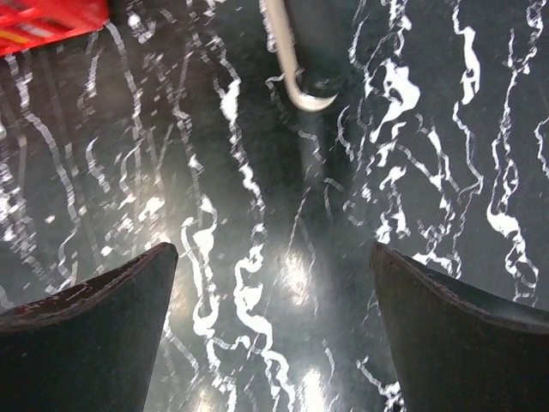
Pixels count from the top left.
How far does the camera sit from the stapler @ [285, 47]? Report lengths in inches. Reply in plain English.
Relative to the camera, the stapler @ [285, 47] sits at a depth of 8.9 inches.
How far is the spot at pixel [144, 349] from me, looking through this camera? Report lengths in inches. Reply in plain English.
The camera is separated from the spot at pixel [144, 349] by 4.5 inches.
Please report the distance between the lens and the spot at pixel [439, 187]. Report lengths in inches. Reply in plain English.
The spot at pixel [439, 187] has a depth from the camera of 10.5 inches.
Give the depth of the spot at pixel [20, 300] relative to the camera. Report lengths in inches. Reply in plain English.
As far as I can tell, the spot at pixel [20, 300] is 10.9 inches from the camera.
